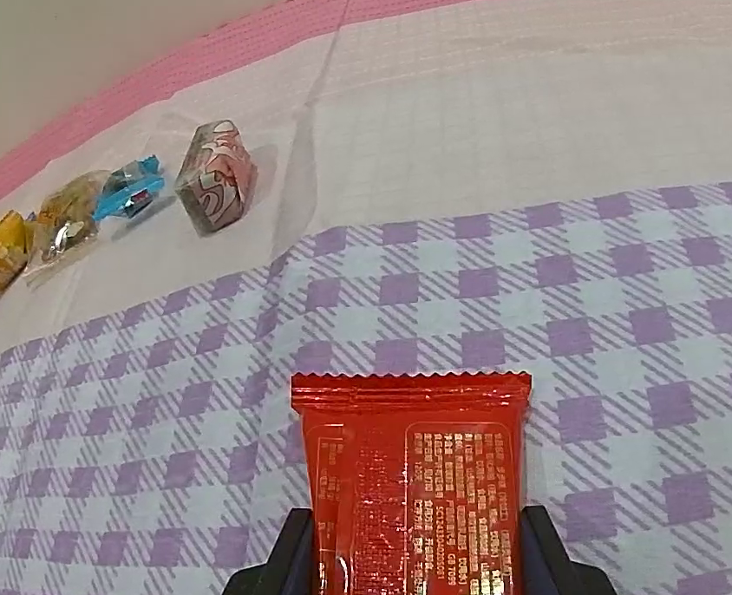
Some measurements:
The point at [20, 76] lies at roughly 512 mm from the camera.
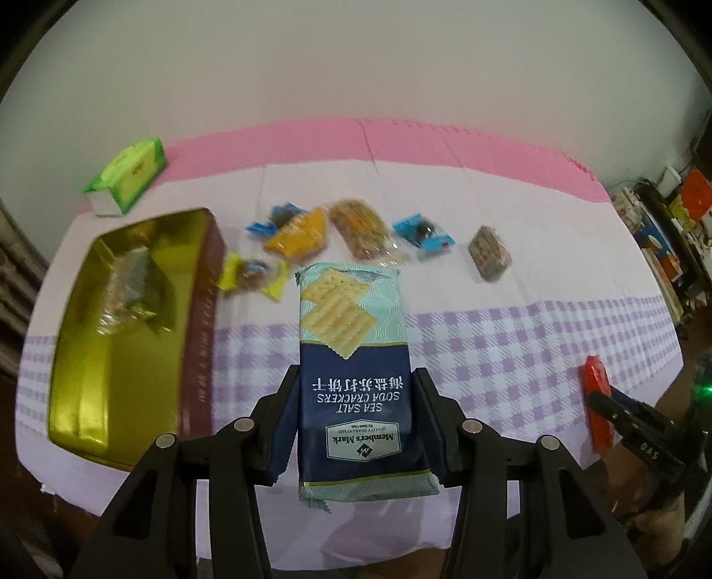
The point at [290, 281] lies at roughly 247 mm from the camera.
